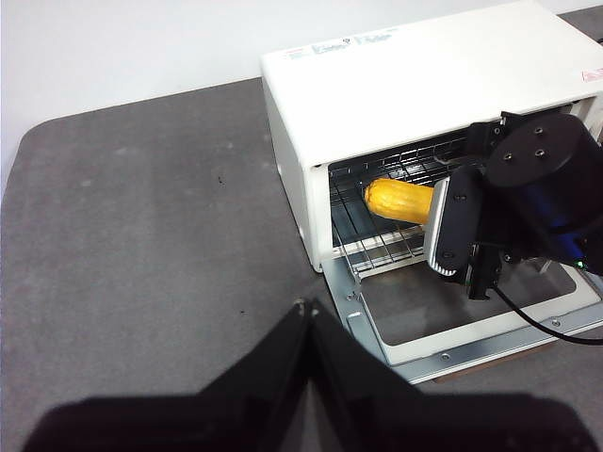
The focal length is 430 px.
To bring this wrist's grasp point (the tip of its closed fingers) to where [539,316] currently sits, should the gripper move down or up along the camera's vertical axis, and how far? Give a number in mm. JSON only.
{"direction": "down", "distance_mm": 61}

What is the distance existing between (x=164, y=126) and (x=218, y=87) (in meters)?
0.14

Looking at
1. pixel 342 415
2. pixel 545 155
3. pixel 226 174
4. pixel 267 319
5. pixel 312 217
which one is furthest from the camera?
pixel 226 174

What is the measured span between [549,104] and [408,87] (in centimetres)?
13.0

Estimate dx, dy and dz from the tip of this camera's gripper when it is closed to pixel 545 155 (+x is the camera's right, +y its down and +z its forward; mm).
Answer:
(136, -71, 126)

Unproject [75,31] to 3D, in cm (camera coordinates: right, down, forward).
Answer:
(-38.5, -32.3, 71.0)

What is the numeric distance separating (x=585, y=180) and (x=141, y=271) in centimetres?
49.9

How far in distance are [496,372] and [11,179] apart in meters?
0.76

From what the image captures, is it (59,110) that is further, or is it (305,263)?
(59,110)

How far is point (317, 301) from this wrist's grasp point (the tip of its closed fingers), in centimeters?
39.6

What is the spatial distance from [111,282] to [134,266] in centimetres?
3.3

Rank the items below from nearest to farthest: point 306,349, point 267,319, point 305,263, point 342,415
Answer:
point 342,415
point 306,349
point 267,319
point 305,263

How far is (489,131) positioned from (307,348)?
0.32 metres

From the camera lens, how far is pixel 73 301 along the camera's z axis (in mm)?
538

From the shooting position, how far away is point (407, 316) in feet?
1.62

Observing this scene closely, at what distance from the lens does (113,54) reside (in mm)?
754

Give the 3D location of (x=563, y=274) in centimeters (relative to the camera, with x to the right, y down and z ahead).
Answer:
(30.3, 5.7, 51.0)

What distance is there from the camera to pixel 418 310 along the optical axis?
19.59 inches

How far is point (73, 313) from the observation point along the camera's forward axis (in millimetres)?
527

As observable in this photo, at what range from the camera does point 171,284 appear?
1.786ft

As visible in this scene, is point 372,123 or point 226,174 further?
point 226,174

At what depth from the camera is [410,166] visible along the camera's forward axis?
1.952ft

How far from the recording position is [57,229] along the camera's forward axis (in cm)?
62.2

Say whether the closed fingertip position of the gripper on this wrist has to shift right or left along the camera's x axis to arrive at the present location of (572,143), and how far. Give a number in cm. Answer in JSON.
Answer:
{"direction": "right", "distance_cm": 14.6}

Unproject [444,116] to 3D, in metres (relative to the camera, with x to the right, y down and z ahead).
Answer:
(0.126, -0.102, 0.397)

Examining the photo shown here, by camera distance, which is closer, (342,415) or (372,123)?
(342,415)

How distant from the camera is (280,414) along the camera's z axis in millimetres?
80
